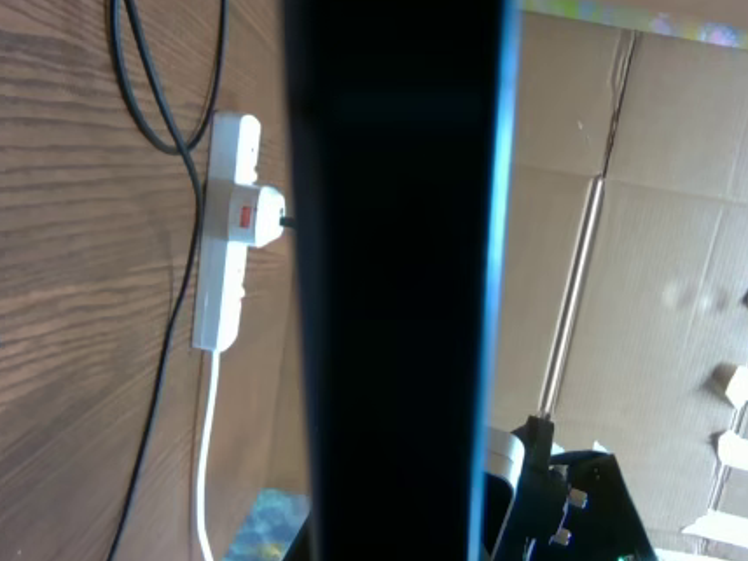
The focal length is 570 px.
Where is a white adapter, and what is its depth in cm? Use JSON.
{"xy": [243, 210], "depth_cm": 45.7}
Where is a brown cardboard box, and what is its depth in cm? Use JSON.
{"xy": [733, 182], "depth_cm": 84.4}
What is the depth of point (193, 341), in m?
0.49
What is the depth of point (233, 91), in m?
0.49
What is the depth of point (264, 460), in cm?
88.9
